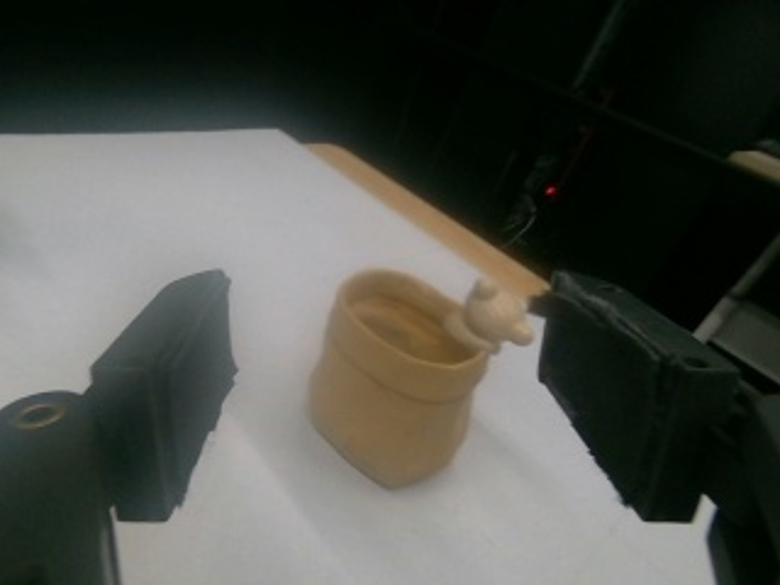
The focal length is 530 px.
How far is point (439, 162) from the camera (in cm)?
158.7
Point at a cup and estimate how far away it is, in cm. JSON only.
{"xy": [396, 371], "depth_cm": 22.5}
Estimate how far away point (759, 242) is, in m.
1.353
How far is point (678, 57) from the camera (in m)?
1.499
